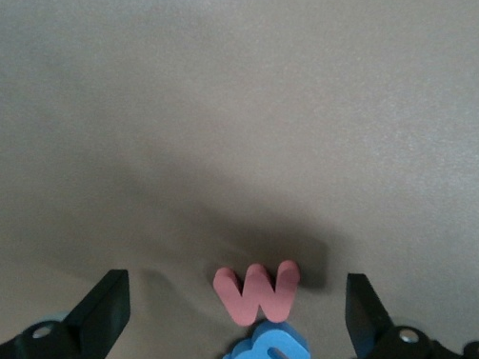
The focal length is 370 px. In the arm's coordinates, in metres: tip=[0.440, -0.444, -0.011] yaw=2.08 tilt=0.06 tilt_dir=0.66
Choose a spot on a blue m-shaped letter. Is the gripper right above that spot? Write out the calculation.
Blue m-shaped letter: at (255, 352)
Where the gripper would land: (238, 291)
Error right in the picture ≈ 0.007 m
Error up in the picture ≈ -0.024 m
Picture right, in the arm's axes = (cos(yaw), sin(yaw)) = (cos(2.08), sin(2.08)) = (-0.487, 0.873)
Picture up, in the arm's axes = (-sin(yaw), cos(yaw)) = (-0.873, -0.487)
Move = error right · picture right + error up · picture up = 0.007 · (-0.487, 0.873) + (-0.024) · (-0.873, -0.487) = (0.018, 0.018) m
Goal = tip + move = (0.440, -0.444) + (0.018, 0.018) = (0.458, -0.426) m
Length of the move = √(0.018² + 0.018²) = 0.025 m
Lined up (within 0.02 m)? 0.025 ≥ 0.02, so no
